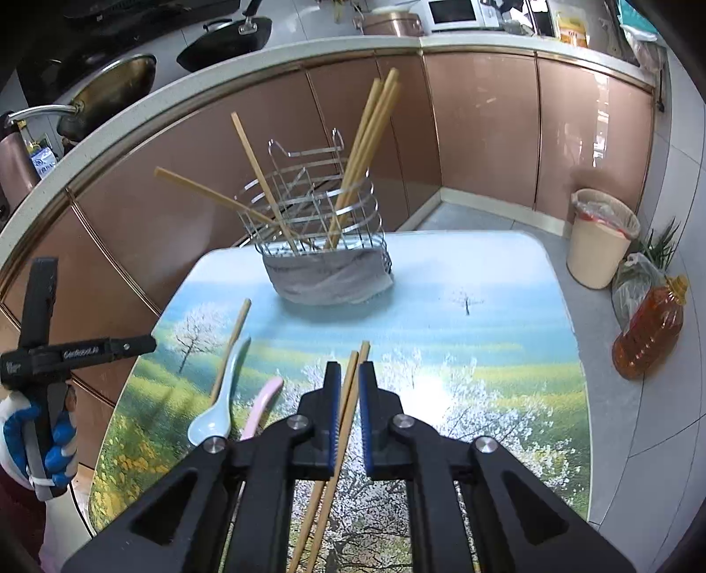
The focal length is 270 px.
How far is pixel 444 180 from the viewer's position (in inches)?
44.63

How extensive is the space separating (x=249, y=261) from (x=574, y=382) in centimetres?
47.8

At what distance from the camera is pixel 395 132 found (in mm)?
787

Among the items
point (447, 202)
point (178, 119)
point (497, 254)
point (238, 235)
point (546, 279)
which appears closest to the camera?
point (546, 279)

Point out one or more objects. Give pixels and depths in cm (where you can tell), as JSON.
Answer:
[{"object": "oil bottle", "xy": [651, 326]}, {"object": "light blue spoon", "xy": [221, 406], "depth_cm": 24.8}, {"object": "wire utensil holder", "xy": [318, 212]}, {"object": "beige bin", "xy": [602, 238]}, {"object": "pink spoon", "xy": [265, 401], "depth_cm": 24.0}]

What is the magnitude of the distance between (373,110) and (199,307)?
37.0 cm

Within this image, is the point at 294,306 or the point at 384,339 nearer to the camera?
the point at 384,339

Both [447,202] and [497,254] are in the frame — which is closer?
[497,254]

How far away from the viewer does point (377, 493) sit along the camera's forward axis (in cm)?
17.3

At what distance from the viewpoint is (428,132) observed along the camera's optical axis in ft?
3.040

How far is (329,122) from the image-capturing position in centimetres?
59.4

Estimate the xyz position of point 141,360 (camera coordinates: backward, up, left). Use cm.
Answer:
(-34.2, -10.4, 34.2)

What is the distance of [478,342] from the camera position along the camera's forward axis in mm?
239

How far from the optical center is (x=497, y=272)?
11.33 inches

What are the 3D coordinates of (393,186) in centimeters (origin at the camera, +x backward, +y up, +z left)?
(-89.0, 38.9, -15.5)

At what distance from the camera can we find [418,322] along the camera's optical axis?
27.4 cm

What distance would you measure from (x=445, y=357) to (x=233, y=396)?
227 millimetres

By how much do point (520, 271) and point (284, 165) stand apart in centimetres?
53.1
